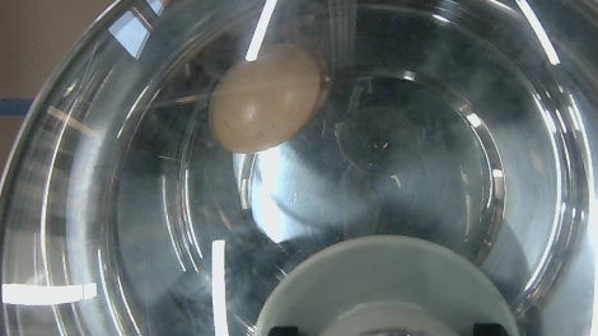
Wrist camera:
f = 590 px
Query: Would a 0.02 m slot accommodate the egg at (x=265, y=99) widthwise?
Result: No
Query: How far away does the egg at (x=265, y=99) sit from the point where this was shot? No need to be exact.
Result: About 24 cm
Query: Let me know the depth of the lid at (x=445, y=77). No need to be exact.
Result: About 25 cm
